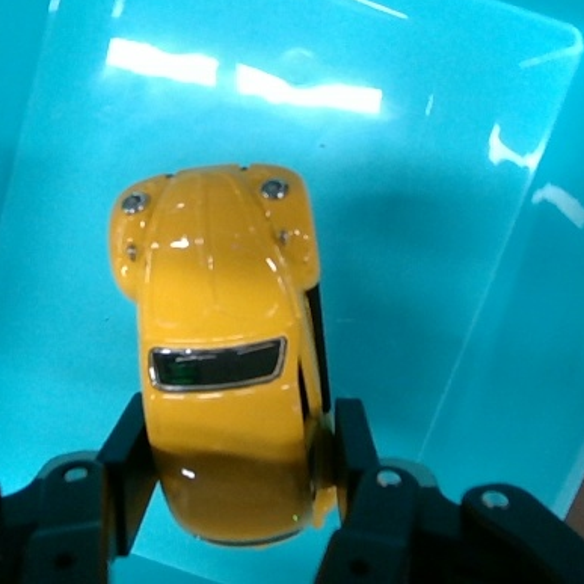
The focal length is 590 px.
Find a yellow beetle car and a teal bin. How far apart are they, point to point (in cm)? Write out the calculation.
Yellow beetle car: at (213, 252), depth ~ 12.5 cm
Teal bin: at (498, 56), depth ~ 24.3 cm
Difference in the image plane ~ 13.0 cm
Depth difference = 24.3 - 12.5 = 11.8 cm
Straight-line distance = sqrt(difference in the image plane**2 + depth difference**2) = sqrt(13.0**2 + 11.8**2) = 17.6 cm
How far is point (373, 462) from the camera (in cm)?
12.3
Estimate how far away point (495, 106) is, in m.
0.246
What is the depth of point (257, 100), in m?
0.255
